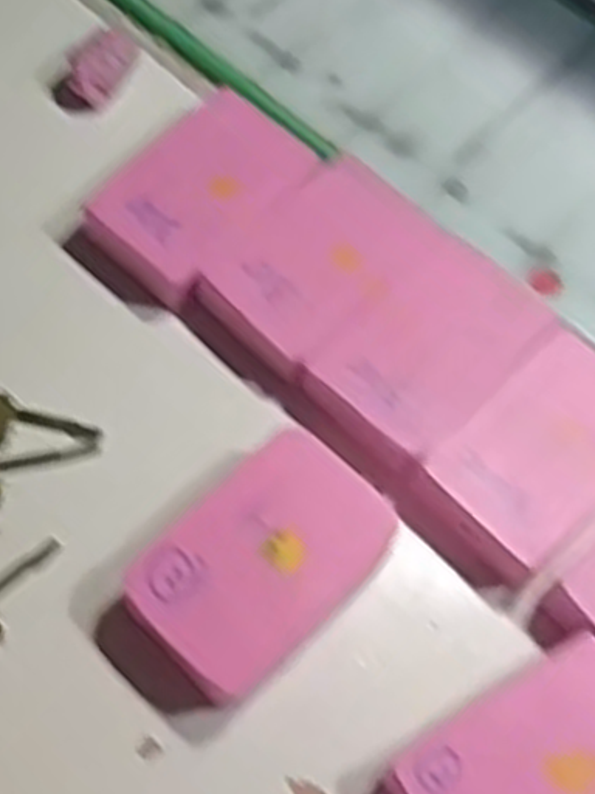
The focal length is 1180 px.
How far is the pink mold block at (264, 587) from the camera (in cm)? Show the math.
Edge pixels: (133, 685), (357, 472)
True span ~ 8.7 cm
Span in the image = sqrt((357 - 133)**2 + (685 - 472)**2) = 309 px
Depth = focal length * true span / span in the image = 1180 * 8.7 / 309 = 33.2 cm
